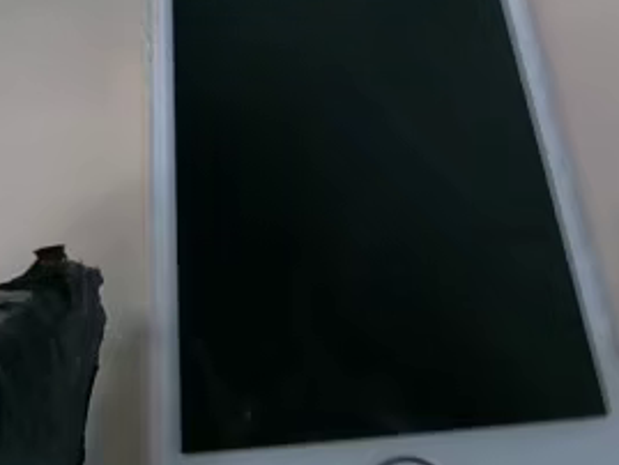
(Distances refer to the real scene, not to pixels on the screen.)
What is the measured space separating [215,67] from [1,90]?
0.097 ft

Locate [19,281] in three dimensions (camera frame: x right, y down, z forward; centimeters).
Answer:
(-3.1, 0.5, 9.7)

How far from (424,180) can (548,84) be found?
25 mm

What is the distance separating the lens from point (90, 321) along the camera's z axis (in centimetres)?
10.4

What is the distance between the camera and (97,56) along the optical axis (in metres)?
0.129

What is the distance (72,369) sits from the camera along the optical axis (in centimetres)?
9.1

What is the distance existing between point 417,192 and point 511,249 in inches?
0.56

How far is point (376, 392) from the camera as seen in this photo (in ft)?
0.344

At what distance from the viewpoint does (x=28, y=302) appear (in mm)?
85

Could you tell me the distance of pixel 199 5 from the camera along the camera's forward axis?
13.4 cm

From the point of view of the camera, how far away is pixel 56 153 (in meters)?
0.121

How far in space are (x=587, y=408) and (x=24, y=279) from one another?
0.213 feet

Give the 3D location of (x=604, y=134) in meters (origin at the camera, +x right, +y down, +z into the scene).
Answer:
(0.040, -0.013, 0.124)

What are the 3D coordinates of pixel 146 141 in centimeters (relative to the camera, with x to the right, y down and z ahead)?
(-2.2, -1.2, 12.3)

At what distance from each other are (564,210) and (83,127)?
0.213ft

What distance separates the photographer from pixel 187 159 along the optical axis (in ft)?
0.398

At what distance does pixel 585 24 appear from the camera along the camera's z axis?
0.439 ft
